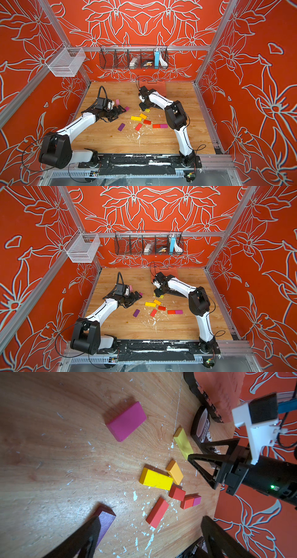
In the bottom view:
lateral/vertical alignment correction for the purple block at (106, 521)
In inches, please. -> left by 2.6 inches, down by 2.3 inches
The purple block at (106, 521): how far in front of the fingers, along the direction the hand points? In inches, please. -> approx. 1.6 inches
